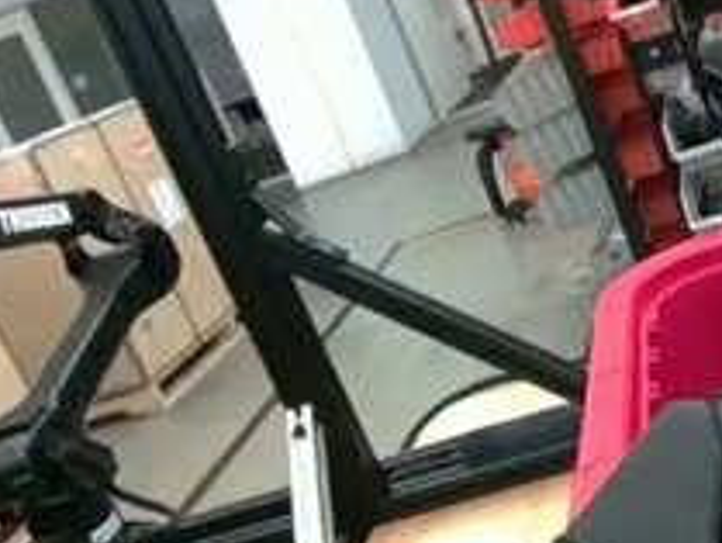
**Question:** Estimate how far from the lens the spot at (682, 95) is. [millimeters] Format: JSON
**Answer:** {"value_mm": 2333}

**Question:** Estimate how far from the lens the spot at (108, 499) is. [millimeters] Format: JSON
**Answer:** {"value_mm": 941}

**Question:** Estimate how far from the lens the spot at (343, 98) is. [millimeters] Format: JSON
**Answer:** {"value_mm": 5670}

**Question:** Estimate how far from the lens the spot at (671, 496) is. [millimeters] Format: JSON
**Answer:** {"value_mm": 79}

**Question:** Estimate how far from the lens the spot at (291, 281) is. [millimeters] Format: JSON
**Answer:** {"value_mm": 807}

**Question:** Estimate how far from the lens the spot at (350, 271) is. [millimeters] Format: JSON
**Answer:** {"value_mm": 788}

